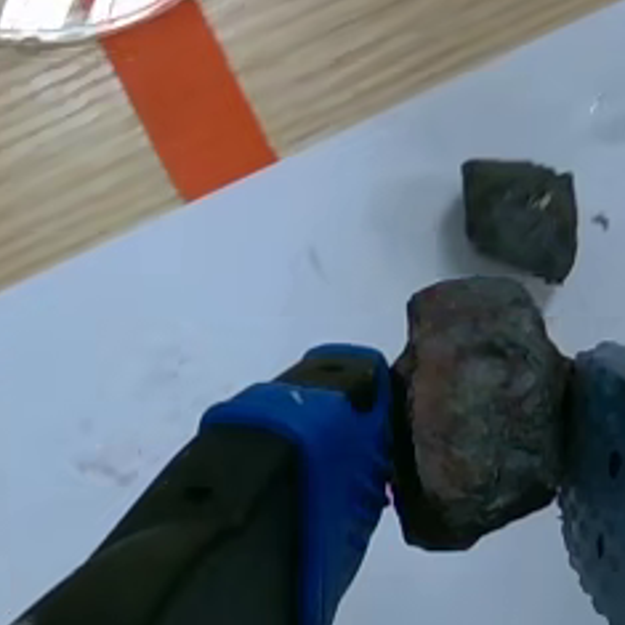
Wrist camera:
[request] If this photo were flipped left-to-right, on which side would the small dark mineral at (517, 216) appear, left or right?
[reply] left
[request] Sliding the brownish mineral at (474, 437) straight sideways out of the frame, which way is the longer trip, left or right?
[reply] left
